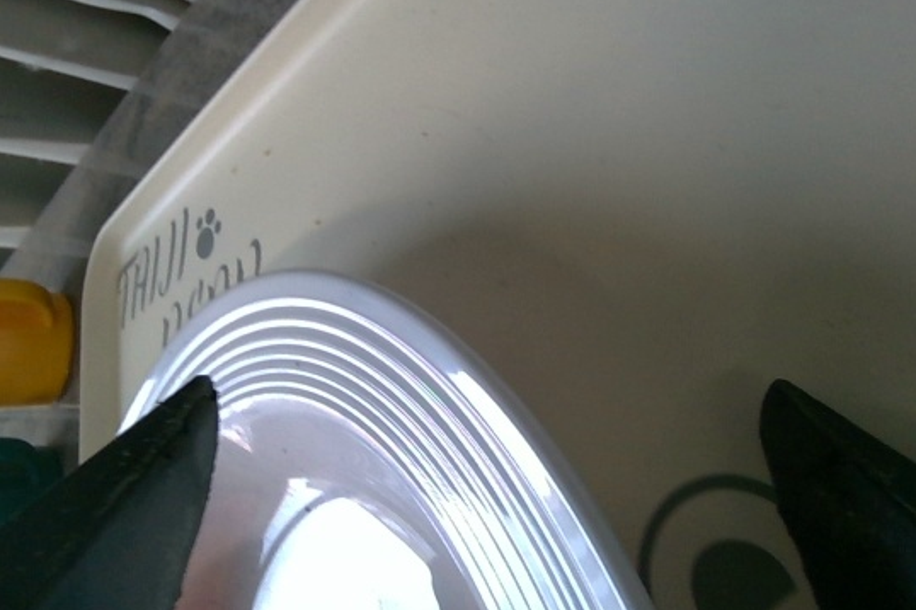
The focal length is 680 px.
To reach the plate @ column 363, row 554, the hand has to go left.
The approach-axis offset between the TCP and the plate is 2.6 cm.
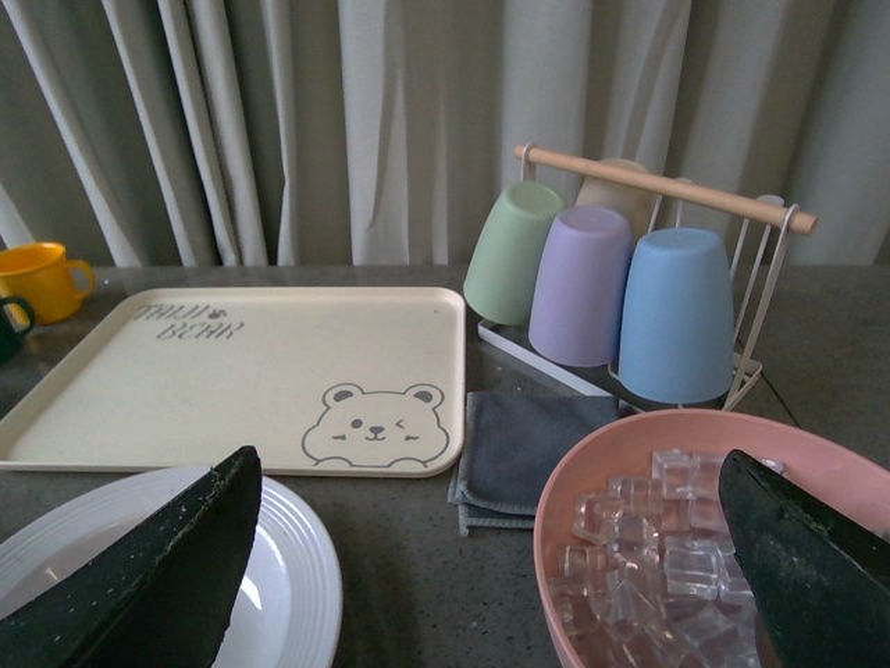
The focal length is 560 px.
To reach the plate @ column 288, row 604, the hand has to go left.
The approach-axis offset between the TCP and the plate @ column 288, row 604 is 10.9 cm.
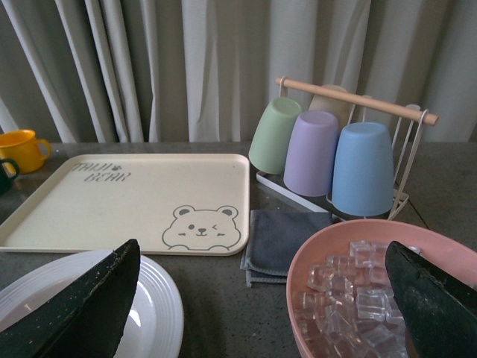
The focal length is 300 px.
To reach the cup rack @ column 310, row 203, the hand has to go right.
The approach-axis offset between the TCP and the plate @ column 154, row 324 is 10.9 cm.
